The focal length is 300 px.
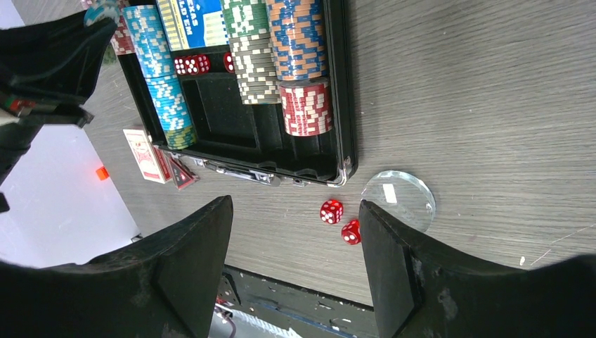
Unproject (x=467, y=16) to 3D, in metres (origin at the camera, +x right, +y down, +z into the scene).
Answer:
(0.101, -0.092, 0.181)

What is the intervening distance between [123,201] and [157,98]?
0.468 m

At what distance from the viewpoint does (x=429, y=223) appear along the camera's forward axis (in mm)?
252

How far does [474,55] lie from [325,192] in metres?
0.179

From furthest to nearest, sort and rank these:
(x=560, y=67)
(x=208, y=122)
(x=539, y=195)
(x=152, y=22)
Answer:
(x=208, y=122), (x=152, y=22), (x=539, y=195), (x=560, y=67)

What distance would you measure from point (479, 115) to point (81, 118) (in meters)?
0.339

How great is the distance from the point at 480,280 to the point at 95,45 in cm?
34.7

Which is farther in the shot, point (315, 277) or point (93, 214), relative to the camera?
point (93, 214)

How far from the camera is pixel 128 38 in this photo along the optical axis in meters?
0.325

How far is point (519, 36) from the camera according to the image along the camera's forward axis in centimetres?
17.1

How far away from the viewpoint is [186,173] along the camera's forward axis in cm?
45.3

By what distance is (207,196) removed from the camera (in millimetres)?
461

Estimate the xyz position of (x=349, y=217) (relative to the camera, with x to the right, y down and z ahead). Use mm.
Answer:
(51, 48, 310)

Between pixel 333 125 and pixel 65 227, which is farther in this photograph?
pixel 65 227

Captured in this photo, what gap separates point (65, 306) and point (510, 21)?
22.6 cm

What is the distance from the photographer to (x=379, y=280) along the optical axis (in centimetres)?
10.9

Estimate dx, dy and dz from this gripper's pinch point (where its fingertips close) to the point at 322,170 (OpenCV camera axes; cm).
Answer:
(2.2, -1.6, 10.8)

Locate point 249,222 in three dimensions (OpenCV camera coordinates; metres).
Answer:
(-0.070, 0.074, 0.424)

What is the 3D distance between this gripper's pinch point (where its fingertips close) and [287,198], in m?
0.204

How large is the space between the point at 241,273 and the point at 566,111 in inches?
18.41

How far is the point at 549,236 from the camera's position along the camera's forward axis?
20.9 centimetres

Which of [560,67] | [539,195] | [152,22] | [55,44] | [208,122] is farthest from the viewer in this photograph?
[208,122]

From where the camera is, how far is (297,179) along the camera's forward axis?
0.948ft

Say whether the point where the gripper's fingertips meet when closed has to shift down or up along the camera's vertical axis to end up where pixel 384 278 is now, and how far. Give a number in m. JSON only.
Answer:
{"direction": "down", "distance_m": 0.020}

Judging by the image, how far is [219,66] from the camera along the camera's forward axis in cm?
30.6

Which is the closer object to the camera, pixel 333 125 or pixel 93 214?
pixel 333 125

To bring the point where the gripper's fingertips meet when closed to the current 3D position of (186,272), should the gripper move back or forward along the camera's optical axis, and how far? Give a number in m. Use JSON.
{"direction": "back", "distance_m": 0.060}
